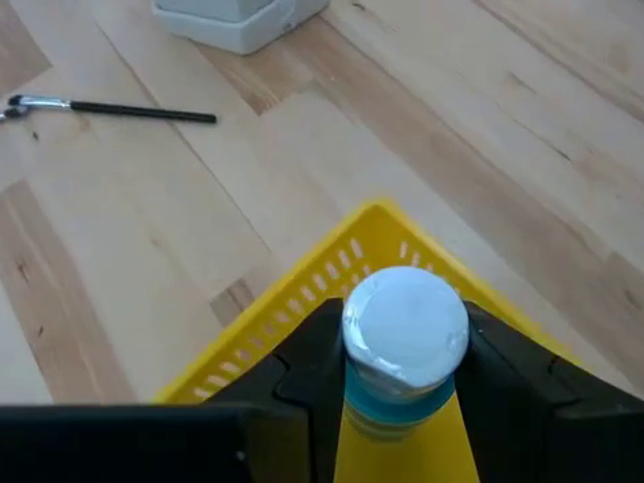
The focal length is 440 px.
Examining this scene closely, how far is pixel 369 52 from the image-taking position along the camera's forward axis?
0.28 metres

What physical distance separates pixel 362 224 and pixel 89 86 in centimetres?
24.7

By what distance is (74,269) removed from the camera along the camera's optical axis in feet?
0.85

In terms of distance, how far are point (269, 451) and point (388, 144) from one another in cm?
22.5

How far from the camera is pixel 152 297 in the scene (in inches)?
9.59

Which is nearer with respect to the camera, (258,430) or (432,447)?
(258,430)

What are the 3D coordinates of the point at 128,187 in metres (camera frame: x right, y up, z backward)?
(-0.117, 0.033, -0.275)

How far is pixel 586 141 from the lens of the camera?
8.92 inches

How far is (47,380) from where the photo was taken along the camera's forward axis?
0.24 meters

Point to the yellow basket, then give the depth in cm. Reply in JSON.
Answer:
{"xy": [333, 274], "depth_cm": 18.3}

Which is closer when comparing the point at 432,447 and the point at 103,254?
the point at 432,447

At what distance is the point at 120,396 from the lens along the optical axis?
22.6 centimetres

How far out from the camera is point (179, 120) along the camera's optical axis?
0.29 meters

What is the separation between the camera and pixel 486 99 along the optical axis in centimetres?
24.9

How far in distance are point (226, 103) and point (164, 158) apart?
0.05m

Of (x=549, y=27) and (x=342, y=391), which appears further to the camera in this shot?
(x=549, y=27)

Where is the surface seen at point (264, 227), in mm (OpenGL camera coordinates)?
(-31, 8, -246)

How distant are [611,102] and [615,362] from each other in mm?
145
